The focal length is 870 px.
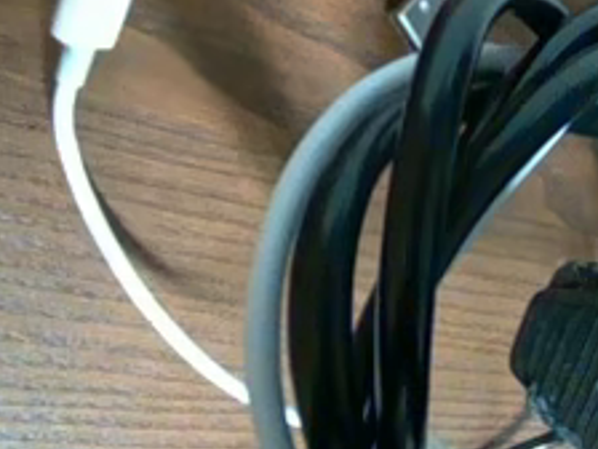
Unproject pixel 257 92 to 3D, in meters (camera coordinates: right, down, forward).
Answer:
(-0.008, -0.027, 0.179)

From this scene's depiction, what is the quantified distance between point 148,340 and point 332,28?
0.245ft

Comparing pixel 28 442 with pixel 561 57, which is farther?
pixel 28 442

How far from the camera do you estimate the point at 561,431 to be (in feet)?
0.42

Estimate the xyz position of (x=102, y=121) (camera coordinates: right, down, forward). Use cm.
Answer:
(-3.5, -1.9, 16.4)

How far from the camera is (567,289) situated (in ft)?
0.43

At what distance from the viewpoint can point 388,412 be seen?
0.373ft

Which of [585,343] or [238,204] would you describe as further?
[238,204]

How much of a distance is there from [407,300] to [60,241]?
3.14 inches

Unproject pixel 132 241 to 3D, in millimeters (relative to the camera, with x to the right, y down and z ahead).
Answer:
(-31, 3, 171)

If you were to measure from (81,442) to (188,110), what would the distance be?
6.7 centimetres

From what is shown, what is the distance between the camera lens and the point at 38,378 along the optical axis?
0.17 m

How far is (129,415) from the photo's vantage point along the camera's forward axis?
0.18 m

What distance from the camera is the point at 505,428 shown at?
0.24m

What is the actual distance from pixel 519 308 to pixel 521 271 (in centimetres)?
1.1

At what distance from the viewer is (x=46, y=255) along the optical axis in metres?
0.16

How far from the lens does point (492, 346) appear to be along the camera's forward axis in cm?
22.9

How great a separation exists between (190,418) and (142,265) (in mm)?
35

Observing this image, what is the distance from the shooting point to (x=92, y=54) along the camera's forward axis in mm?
160

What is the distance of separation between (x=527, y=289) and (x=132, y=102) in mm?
122
